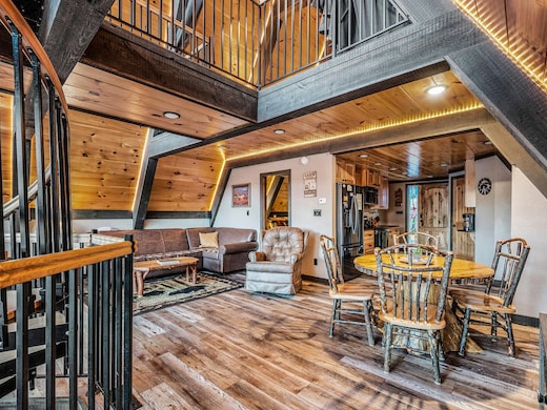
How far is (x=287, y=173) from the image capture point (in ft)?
17.7

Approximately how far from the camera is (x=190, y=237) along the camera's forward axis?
20.5 ft

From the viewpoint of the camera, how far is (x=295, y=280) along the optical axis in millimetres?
4202

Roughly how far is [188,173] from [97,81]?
3.54 m

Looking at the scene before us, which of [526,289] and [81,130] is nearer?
[526,289]

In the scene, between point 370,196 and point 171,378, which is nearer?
point 171,378

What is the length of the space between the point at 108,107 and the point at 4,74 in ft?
2.77

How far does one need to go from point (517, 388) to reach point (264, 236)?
364 centimetres

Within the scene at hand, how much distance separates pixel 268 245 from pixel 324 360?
2.66m

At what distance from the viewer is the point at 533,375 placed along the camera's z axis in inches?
80.3

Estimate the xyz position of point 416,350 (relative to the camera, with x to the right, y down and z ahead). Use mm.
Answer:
(1142, 1165, 2276)

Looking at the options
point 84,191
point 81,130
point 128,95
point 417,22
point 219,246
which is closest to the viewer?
point 417,22

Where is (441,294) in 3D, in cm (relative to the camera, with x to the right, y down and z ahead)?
(121, 65, 205)

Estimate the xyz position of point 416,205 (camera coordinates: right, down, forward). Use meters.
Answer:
(4.09, 0.02, 8.19)

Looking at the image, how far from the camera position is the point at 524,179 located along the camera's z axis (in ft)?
9.72

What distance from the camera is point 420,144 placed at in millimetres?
3974

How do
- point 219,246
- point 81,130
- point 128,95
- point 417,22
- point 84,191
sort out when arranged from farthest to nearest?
point 219,246, point 84,191, point 81,130, point 128,95, point 417,22

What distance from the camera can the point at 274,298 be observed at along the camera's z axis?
4039 mm

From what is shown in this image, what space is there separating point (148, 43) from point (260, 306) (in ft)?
9.85

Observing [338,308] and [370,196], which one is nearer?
[338,308]

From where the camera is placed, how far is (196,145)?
438cm

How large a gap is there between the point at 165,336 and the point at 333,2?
3535 mm

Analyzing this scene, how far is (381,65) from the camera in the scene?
2099 mm
